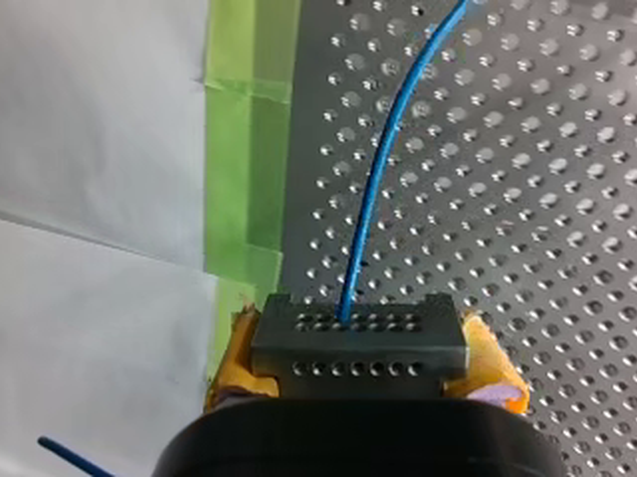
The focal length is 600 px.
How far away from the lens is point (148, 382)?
44.5 cm

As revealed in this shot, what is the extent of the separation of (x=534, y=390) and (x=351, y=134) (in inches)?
7.87

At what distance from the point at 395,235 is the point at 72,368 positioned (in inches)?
10.75

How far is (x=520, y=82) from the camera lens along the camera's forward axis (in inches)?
12.43

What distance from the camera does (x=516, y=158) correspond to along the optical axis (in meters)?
0.331

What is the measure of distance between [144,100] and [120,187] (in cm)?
6.0

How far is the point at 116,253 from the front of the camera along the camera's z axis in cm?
40.9

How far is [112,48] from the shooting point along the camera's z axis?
360 mm

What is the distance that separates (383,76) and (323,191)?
7.5 cm

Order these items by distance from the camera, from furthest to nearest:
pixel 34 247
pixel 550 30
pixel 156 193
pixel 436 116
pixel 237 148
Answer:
pixel 34 247, pixel 156 193, pixel 237 148, pixel 436 116, pixel 550 30

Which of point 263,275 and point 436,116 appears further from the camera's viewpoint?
point 263,275

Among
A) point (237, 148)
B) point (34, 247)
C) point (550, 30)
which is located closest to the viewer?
point (550, 30)

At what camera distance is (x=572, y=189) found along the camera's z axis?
33.0cm

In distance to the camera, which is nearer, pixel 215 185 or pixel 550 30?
pixel 550 30

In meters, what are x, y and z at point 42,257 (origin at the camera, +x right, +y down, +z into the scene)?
(-0.190, 0.013, 0.427)

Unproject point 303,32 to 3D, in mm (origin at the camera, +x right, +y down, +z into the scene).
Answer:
(-8, -112, 332)

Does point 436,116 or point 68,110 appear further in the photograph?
point 68,110

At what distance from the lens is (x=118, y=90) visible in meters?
0.369

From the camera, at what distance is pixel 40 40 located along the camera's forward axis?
1.214ft

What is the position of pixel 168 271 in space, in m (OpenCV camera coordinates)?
(-0.100, 0.022, 0.404)

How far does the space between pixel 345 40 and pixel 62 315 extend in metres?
0.283

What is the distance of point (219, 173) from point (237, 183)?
12 millimetres

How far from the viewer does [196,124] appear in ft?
1.192
